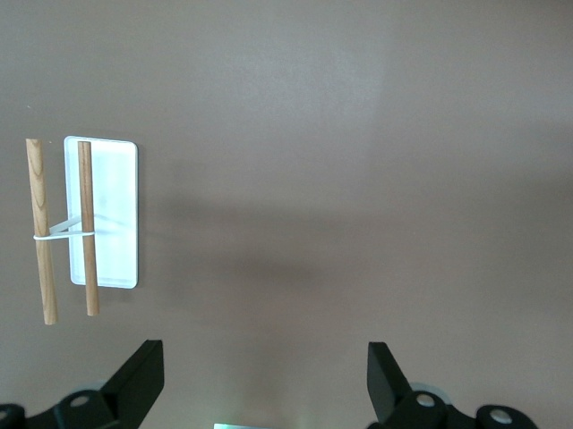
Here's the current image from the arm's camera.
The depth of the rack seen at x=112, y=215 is 550 millimeters.
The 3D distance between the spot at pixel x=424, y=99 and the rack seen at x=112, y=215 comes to 521 millimeters.
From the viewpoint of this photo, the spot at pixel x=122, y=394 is 114 millimeters away.
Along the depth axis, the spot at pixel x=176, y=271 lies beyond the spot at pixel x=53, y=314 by 127 millimeters.
